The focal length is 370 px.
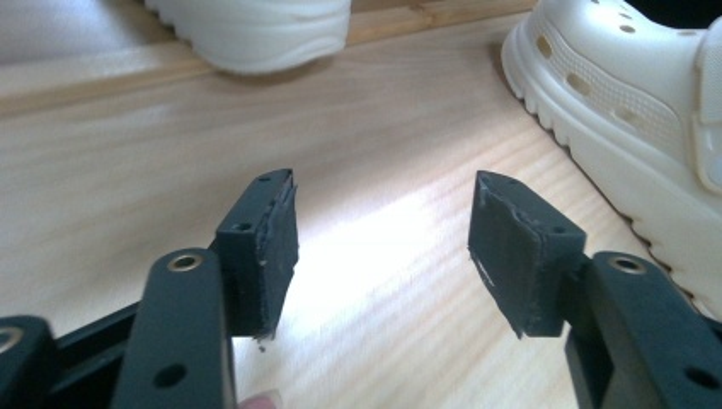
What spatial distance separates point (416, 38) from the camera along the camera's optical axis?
27.8 centimetres

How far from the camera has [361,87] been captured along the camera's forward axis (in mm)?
227

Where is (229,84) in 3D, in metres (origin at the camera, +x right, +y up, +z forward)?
(-0.072, 0.065, 0.200)

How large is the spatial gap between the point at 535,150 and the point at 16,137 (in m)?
0.265

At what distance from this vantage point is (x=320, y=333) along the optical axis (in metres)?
0.135

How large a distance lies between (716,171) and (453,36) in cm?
19.5

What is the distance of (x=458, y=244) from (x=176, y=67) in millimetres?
167

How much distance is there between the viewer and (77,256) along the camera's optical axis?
0.427ft

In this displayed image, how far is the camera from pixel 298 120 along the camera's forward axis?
19.7cm

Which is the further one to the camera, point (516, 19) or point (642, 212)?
point (516, 19)

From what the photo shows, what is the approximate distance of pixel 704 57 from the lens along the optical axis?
17.3 cm

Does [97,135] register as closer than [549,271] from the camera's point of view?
No

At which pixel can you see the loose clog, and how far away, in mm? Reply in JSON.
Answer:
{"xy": [629, 109], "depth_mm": 204}

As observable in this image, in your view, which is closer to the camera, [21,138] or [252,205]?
[252,205]

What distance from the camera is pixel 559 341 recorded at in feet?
0.513

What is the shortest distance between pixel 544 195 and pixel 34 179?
0.241m

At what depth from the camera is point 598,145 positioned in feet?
0.718

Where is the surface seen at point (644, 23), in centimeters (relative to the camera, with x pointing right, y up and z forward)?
(16.6, 10.7, 21.5)
